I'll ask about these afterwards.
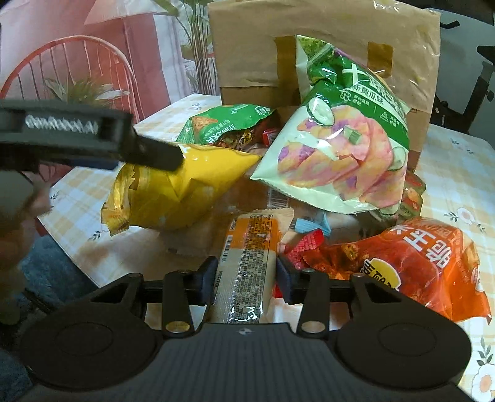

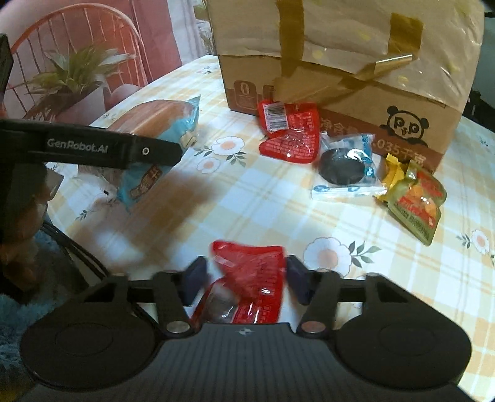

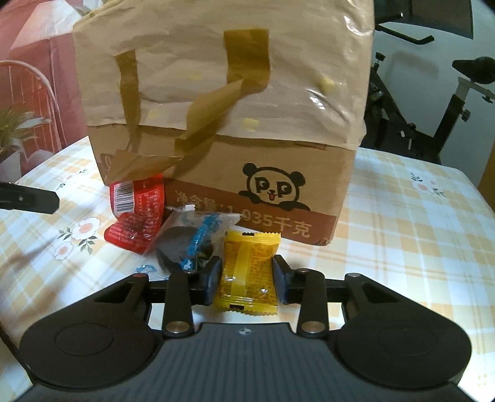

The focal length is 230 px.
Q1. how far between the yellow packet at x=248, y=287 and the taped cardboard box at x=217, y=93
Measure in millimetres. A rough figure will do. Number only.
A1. 111

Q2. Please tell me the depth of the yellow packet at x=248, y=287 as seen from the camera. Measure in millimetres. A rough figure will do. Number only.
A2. 126

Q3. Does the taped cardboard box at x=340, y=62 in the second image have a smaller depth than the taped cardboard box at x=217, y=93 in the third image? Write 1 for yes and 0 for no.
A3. 0

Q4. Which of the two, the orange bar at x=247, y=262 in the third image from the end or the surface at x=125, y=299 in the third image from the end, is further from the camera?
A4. orange bar at x=247, y=262 in the third image from the end

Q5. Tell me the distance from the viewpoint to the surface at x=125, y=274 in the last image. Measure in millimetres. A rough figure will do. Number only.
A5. 162

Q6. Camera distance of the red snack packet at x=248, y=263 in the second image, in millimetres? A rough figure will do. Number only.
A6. 141

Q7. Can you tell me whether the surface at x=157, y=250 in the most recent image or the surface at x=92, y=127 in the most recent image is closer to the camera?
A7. surface at x=157, y=250 in the most recent image

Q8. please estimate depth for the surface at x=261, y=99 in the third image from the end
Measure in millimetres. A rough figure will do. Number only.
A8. 288

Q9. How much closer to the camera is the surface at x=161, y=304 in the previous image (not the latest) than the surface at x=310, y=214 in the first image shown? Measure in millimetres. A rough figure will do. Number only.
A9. 112

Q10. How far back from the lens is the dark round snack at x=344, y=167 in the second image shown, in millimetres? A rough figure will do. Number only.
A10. 195

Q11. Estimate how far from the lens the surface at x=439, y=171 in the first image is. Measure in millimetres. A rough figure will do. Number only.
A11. 237

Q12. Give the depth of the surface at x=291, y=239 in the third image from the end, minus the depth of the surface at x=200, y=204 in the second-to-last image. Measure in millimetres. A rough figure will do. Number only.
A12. -32

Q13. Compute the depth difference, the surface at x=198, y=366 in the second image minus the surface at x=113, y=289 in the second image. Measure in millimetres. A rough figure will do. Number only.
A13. -33

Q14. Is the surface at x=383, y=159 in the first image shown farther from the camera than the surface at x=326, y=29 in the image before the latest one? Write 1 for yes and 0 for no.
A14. 0

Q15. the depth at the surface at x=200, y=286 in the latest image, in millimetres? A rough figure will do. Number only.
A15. 92

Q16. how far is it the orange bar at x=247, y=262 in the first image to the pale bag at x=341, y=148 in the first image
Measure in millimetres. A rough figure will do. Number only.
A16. 88

